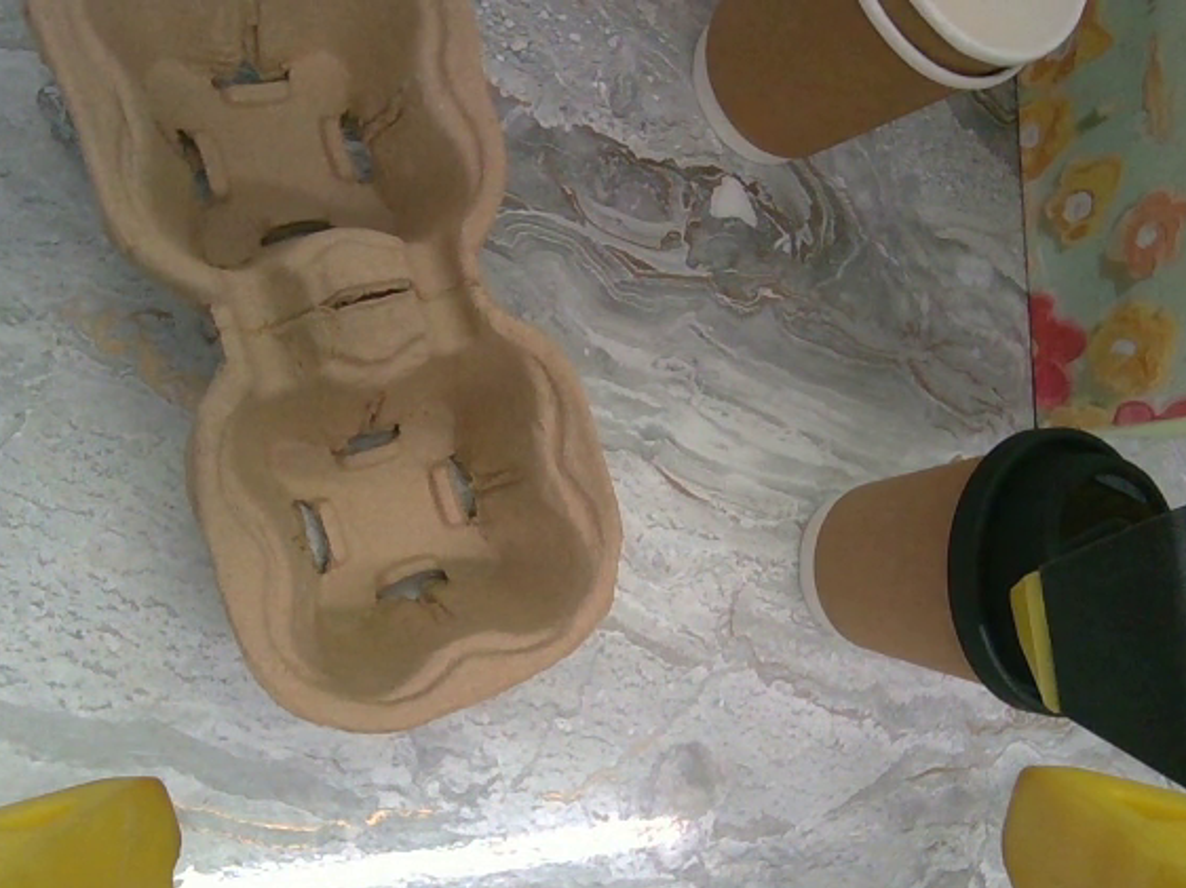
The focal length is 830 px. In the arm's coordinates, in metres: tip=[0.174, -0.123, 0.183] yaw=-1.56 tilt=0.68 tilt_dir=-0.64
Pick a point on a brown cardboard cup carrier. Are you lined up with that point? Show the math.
Brown cardboard cup carrier: at (364, 403)
Going straight down, the gripper lands at: (362, 683)
Gap right in the picture ≈ 0.001 m
Gap up in the picture ≈ 0.073 m
Picture right, in the arm's axes = (cos(yaw), sin(yaw)) = (cos(-1.56), sin(-1.56)) = (0.011, -1.000)
Picture up, in the arm's axes = (-sin(yaw), cos(yaw)) = (1.000, 0.011)
Move = gap right × picture right + gap up × picture up = 0.001 × (0.011, -1.000) + 0.073 × (1.000, 0.011) = (0.073, 0.000) m
Goal = tip + move = (0.174, -0.123) + (0.073, 0.000) = (0.247, -0.123) m
Length of the move = √(0.073² + 0.000²) = 0.073 m
Lined up (within 0.02 m)? 0.073 ≥ 0.02, so no
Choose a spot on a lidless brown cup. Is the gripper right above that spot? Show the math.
Lidless brown cup: at (817, 72)
Going straight down, the gripper lands at: (362, 683)
Gap right in the picture ≈ 0.134 m
Gap up in the picture ≈ 0.184 m
Picture right, in the arm's axes = (cos(yaw), sin(yaw)) = (cos(-1.56), sin(-1.56)) = (0.011, -1.000)
Picture up, in the arm's axes = (-sin(yaw), cos(yaw)) = (1.000, 0.011)
Move = gap right × picture right + gap up × picture up = 0.134 × (0.011, -1.000) + 0.184 × (1.000, 0.011) = (0.185, -0.132) m
Goal = tip + move = (0.174, -0.123) + (0.185, -0.132) = (0.359, -0.255) m
Length of the move = √(0.185² + (-0.132)²) = 0.227 m
Lined up (within 0.02 m)? 0.227 ≥ 0.02, so no
